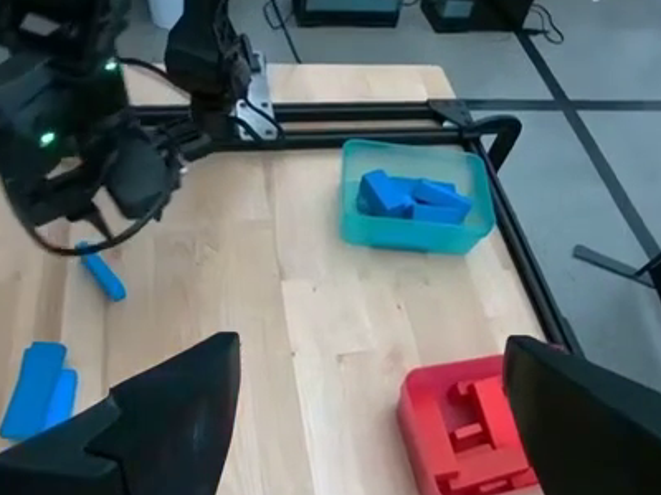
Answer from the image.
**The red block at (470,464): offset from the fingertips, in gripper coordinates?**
Right: 4.7 inches / down: 11.5 inches / forward: 11.6 inches.

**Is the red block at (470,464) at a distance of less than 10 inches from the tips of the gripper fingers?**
No.

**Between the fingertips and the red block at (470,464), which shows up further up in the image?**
The fingertips.

